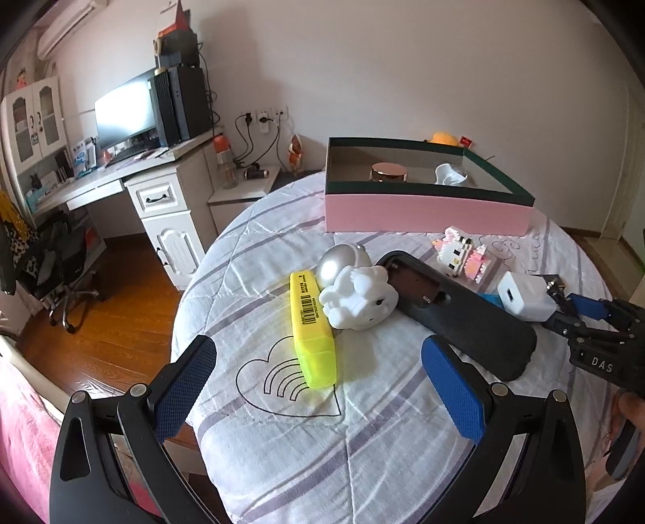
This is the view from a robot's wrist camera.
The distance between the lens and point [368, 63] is 92.6 centimetres.
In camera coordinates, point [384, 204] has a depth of 24.9 centimetres.
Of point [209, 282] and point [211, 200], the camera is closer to point [209, 282].
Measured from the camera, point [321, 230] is 27.5 centimetres away.
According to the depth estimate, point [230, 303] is 19.6 centimetres from the camera.
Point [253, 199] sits 103.2 centimetres from the camera.
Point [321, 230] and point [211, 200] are 95.2 centimetres apart.
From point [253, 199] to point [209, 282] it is 88.4 centimetres.
